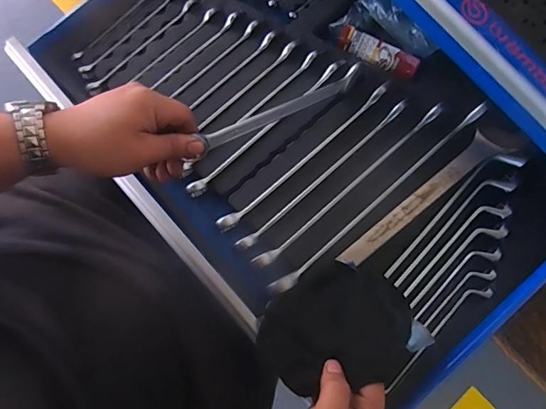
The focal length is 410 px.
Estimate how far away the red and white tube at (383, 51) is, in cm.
48.7
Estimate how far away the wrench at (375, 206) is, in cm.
44.7
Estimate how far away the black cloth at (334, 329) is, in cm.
40.1
